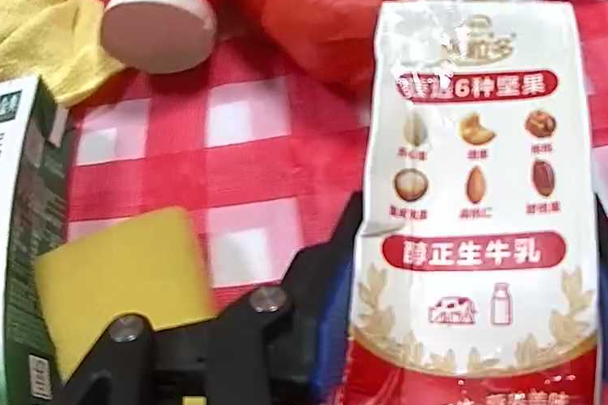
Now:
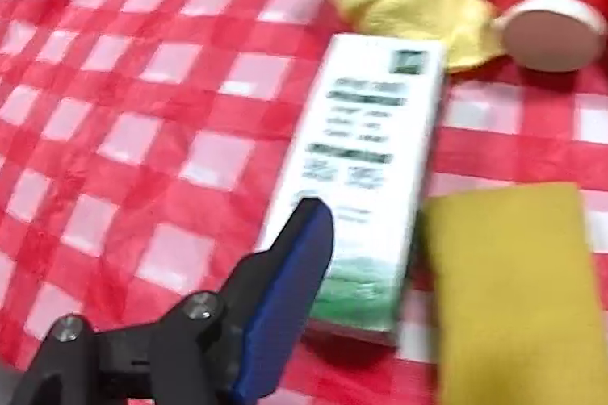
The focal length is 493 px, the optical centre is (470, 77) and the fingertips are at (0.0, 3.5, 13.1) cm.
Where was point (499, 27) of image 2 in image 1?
[101, 43]
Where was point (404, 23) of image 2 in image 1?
[26, 61]
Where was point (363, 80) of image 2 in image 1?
out of view
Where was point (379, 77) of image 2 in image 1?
out of view
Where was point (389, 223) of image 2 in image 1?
out of view
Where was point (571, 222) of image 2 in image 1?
[178, 261]
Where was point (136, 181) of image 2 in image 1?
out of view
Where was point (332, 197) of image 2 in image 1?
out of view
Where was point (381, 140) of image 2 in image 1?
out of view
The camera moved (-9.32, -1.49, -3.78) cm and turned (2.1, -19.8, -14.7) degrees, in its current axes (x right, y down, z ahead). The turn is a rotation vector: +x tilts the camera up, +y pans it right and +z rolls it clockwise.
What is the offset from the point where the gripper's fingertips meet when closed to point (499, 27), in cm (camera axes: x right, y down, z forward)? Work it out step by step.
Match in image 1: (101, 43)
Lens distortion: too large to triangulate
Estimated depth: about 23.6 cm
Right of the camera = (x - centre x) * depth / focal length = (499 - 470) * 23.6 / 493 = 1.4 cm
Down from the camera = (y - centre y) * depth / focal length = (27 - 77) * 23.6 / 493 = -2.4 cm
Offset = (right, down, depth) - fingertips = (1.4, -2.4, 23.6) - (0.0, 3.5, 13.1) = (1.4, -5.9, 10.5) cm
Between the fingers? no
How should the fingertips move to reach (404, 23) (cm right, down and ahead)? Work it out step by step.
Match in image 1: (26, 61)
Lens distortion: too large to triangulate
Estimated depth: about 24.3 cm
Right of the camera = (x - centre x) * depth / focal length = (404 - 470) * 24.3 / 493 = -3.3 cm
Down from the camera = (y - centre y) * depth / focal length = (23 - 77) * 24.3 / 493 = -2.7 cm
Offset = (right, down, depth) - fingertips = (-3.3, -2.7, 24.3) - (0.0, 3.5, 13.1) = (-3.3, -6.2, 11.2) cm
Between the fingers? no
